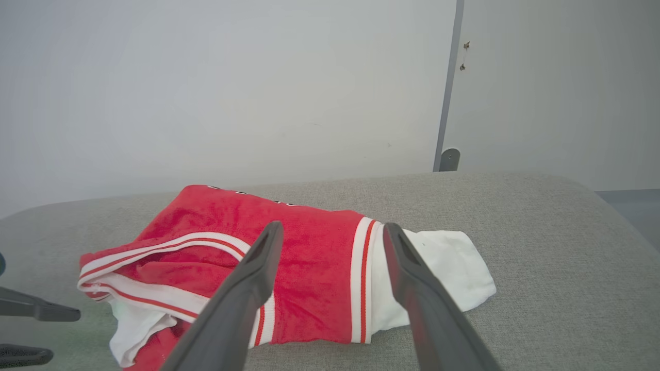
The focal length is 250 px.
Input: Range to the plain pale wall at pixel (206, 93)? (Unit: meters) A rough figure will do.
Output: About 0.49 m.
Input: Range to the thin grey vertical strip at pixel (447, 93)? (Unit: meters) A rough figure will do.
Output: About 0.50 m.
Input: Range to point (399, 319)? (Unit: meters) A rough figure will do.
Output: About 0.21 m.
Input: Range to point (588, 131)? (Unit: meters) A rough figure will do.
Output: About 0.56 m.
Input: Range to point (208, 106)? (Unit: meters) A rough figure will do.
Output: About 0.51 m.
Input: Range to point (557, 326)? (Unit: meters) A rough figure will do.
Output: About 0.20 m.
Input: What's nearer the camera in this picture, point (71, 310) or point (155, 88)?
Output: Point (71, 310).
